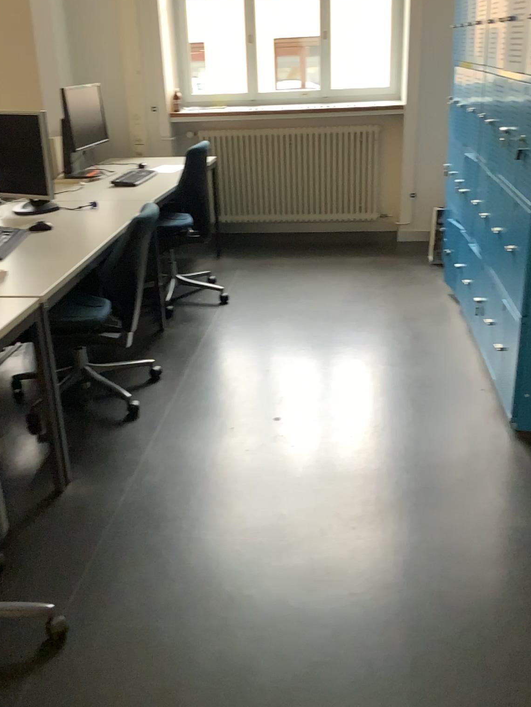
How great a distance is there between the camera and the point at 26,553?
2.34 m

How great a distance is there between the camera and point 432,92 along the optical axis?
4.88 m

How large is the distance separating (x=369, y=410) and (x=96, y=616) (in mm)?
1510

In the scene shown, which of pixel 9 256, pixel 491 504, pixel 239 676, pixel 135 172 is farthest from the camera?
pixel 135 172

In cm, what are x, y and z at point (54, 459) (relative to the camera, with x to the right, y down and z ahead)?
(-78, 39, 274)

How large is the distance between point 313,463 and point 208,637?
0.94m

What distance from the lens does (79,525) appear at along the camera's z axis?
2.49m

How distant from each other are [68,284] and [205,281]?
2062mm

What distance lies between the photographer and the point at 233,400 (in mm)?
3319

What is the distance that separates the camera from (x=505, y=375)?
116 inches

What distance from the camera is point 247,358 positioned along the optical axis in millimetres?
3745

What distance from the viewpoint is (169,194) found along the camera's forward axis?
463 cm

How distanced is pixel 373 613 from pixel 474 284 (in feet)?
5.97

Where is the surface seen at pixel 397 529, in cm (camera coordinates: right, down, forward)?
(42, 57, 242)

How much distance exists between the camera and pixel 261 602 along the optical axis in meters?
2.12

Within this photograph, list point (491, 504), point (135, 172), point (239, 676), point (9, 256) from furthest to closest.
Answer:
1. point (135, 172)
2. point (9, 256)
3. point (491, 504)
4. point (239, 676)

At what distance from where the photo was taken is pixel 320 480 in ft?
8.86

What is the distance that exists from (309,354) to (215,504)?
1.34 meters

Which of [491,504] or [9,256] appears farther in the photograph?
[9,256]

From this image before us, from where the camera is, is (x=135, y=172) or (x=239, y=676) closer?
(x=239, y=676)

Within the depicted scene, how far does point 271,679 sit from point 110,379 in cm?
198

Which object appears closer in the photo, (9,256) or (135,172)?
(9,256)

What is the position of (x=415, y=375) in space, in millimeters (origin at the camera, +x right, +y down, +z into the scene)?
(696, 103, 3490)
